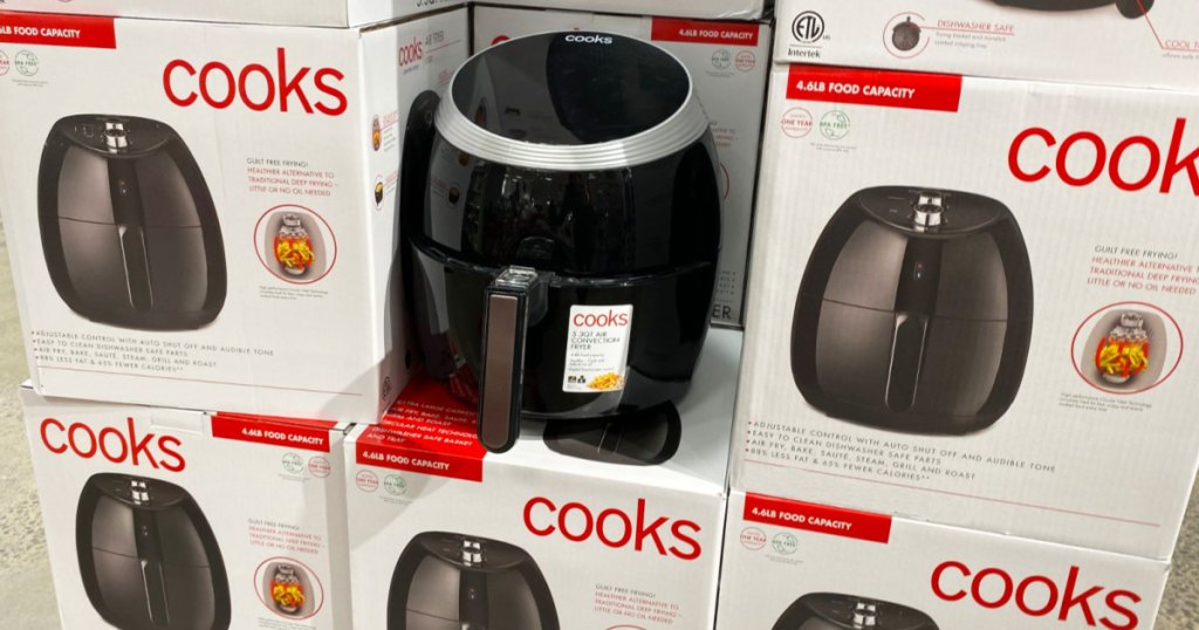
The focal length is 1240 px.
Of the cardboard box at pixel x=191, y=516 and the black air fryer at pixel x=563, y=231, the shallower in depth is the black air fryer.
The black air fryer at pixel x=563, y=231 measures 271 millimetres across.
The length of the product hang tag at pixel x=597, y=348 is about 77 millimetres.
